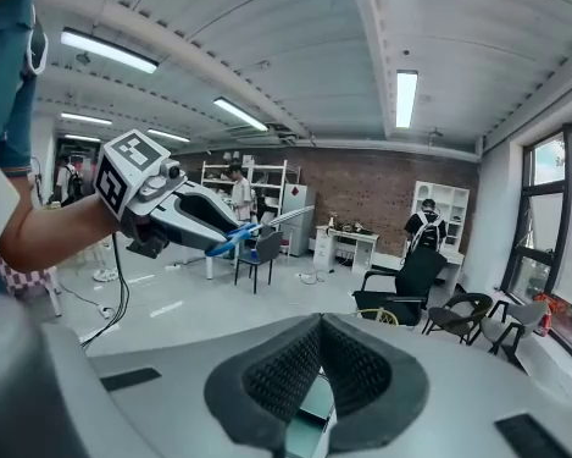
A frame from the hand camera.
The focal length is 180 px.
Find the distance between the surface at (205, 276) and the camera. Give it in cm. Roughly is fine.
Depth: 290 centimeters.

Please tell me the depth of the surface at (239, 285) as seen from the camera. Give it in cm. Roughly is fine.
Its depth is about 276 centimeters.

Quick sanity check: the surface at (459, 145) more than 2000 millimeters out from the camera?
yep

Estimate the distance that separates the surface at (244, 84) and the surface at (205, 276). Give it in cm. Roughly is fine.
That's roughly 319 centimeters.

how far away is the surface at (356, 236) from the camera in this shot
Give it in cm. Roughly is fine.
The depth is 355 centimeters.

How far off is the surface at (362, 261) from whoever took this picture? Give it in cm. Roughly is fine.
About 360 centimeters.

